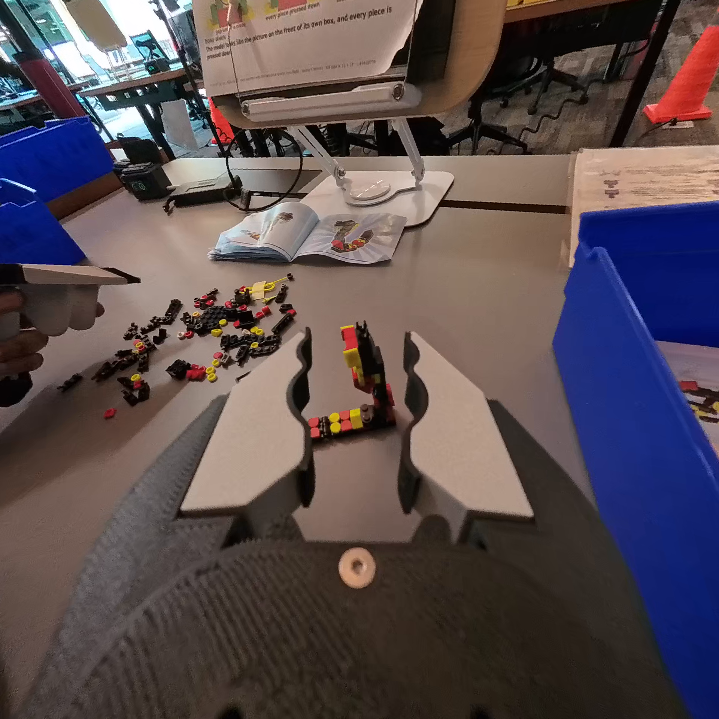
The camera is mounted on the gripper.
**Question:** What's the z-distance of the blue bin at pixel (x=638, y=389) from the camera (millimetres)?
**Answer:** 122

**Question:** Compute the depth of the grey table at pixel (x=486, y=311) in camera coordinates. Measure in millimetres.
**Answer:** 280

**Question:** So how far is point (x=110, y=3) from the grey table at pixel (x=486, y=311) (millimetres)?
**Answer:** 6899

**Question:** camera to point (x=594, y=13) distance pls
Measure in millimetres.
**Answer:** 1063

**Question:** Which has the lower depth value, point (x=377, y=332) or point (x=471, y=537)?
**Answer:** point (x=471, y=537)

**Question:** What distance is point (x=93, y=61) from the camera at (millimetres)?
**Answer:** 4030

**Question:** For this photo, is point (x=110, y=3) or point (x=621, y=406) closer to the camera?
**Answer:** point (x=621, y=406)

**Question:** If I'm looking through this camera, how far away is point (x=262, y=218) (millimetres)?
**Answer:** 447

